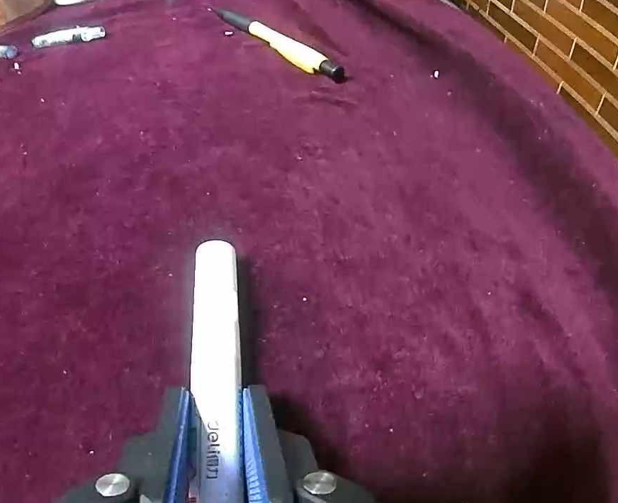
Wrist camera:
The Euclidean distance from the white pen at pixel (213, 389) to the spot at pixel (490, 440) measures 0.088 m.
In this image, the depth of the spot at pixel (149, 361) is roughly 0.131 m.
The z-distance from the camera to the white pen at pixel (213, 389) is 0.111 m.
